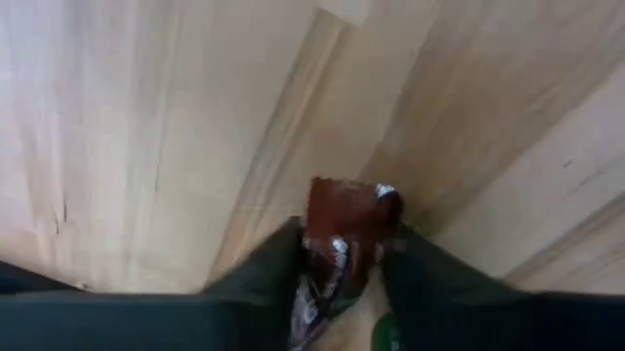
1. Is the point at x=513, y=258 located more distant from the camera compared to the point at x=415, y=287?
yes
2. What's the distance to the point at x=364, y=186 from the camera position (centimetres)? Reply in plain English.
The point at x=364, y=186 lies at roughly 8.8 cm from the camera.
3. Next, the distance between the point at x=513, y=258 and the point at x=524, y=22. (in centimetres) Reply in plain English.
Going straight from the point at x=513, y=258 to the point at x=524, y=22 covers 7.5 cm.
4. What is the distance between the point at x=326, y=271 and the point at x=503, y=162, measured point to point (centimetres)? Reply in plain English.
The 3D distance between the point at x=326, y=271 and the point at x=503, y=162 comes to 5.8 cm.
5. Could you check if the point at x=110, y=164 is closer to the camera than 6 cm?
no
6. Depth to the point at x=503, y=162, please. (in centimetres) Reply in plain English.
The point at x=503, y=162 sits 8.7 cm from the camera.
7. Estimate how far the point at x=110, y=164 lies from the point at x=364, y=186 in the physical scene. (in centimetres) Reply in plain English.
The vector from the point at x=364, y=186 to the point at x=110, y=164 has a length of 8.6 cm.
8. Is the camera more than 5 cm away from the point at x=326, y=271?
yes
